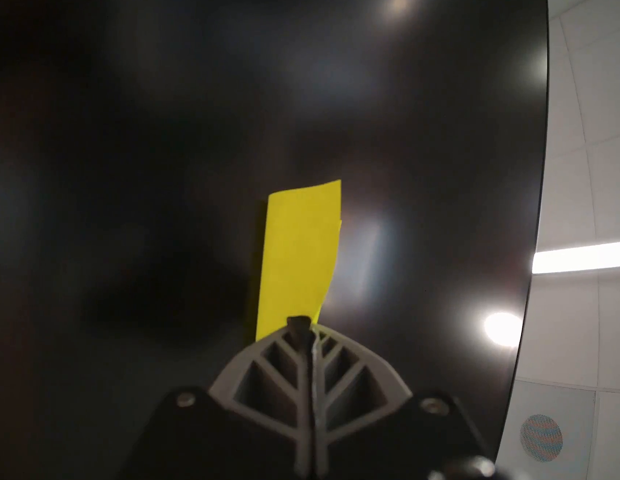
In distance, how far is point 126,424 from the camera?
0.430ft

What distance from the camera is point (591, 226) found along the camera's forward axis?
1.558m

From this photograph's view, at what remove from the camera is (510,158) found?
0.201 meters

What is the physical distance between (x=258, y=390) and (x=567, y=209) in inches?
82.25

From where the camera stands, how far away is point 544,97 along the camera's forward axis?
0.212 m

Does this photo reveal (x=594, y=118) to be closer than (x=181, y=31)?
No

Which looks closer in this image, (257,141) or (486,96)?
(257,141)

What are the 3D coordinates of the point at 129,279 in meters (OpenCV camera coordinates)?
(-0.069, 0.015, 0.132)

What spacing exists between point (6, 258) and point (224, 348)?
0.090 meters

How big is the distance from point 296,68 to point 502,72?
133 millimetres

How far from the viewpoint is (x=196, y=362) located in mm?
142

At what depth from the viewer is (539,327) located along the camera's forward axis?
159.6 centimetres

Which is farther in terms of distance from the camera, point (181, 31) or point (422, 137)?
point (422, 137)

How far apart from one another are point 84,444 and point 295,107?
166 mm

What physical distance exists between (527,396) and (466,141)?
6.060 ft

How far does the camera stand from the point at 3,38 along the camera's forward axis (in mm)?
109

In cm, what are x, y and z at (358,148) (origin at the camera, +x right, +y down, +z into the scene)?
(2.3, -4.3, 16.5)

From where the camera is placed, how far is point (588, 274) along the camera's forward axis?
4.792ft

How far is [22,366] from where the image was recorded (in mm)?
116

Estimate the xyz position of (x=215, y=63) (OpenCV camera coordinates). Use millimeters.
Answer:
(-39, -73, 141)

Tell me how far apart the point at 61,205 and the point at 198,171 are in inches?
2.07

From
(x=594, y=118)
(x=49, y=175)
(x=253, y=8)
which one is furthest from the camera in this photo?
(x=594, y=118)

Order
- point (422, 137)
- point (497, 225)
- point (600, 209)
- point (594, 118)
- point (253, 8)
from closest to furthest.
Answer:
point (253, 8) < point (422, 137) < point (497, 225) < point (600, 209) < point (594, 118)
